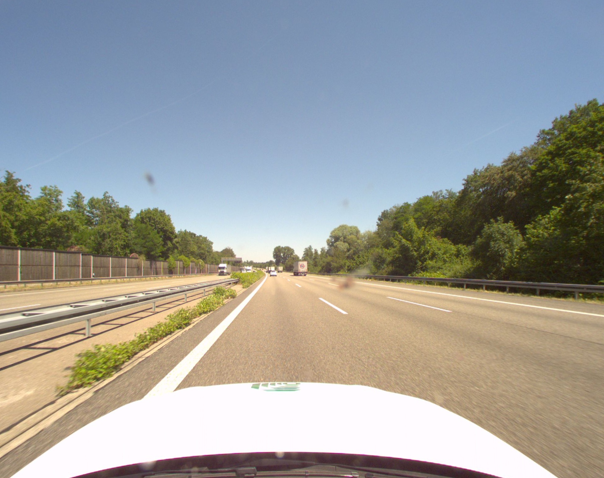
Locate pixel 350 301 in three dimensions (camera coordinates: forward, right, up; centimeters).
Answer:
(1446, 223, -297)

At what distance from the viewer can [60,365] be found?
14.3ft

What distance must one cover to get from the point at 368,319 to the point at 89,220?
59.5m

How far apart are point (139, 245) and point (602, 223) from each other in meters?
59.5

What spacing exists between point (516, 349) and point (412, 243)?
34.2m

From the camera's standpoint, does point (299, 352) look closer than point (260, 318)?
Yes

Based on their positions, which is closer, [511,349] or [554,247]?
[511,349]

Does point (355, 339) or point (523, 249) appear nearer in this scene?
point (355, 339)

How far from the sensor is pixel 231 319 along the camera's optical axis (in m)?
9.17

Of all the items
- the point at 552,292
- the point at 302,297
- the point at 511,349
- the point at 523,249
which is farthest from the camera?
the point at 523,249

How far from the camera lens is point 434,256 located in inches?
1535

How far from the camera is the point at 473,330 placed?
7601 millimetres

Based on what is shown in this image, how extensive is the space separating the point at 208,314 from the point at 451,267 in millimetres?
31062

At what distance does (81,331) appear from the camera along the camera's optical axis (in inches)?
269

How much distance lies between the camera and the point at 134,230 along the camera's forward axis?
60457mm

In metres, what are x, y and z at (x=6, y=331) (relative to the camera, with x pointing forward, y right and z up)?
(4.06, -4.51, -1.37)

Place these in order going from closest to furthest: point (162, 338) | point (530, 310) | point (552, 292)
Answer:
1. point (162, 338)
2. point (530, 310)
3. point (552, 292)

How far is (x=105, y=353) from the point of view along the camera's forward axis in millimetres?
4294

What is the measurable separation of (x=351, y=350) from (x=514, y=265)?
2119 centimetres

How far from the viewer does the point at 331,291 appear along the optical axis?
21226mm

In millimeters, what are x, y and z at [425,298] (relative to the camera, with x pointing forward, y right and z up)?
(15824, 6136, -3026)

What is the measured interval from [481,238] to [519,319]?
17452mm

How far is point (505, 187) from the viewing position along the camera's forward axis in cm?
5001
